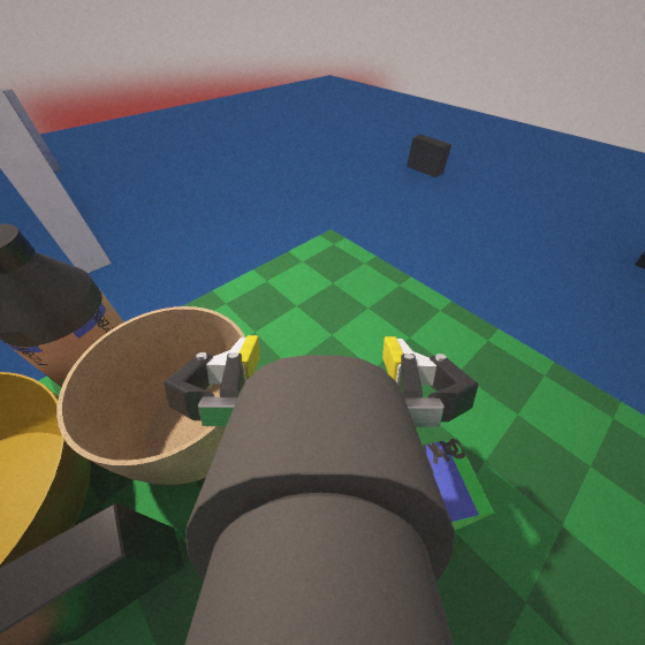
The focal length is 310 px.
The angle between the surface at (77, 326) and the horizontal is 89 degrees.
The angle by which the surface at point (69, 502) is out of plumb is 9 degrees.
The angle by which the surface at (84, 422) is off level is 88 degrees.
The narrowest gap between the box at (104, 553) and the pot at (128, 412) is 1.4 cm.
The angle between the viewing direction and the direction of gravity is 41 degrees.
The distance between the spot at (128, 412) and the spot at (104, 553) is 10.8 cm.
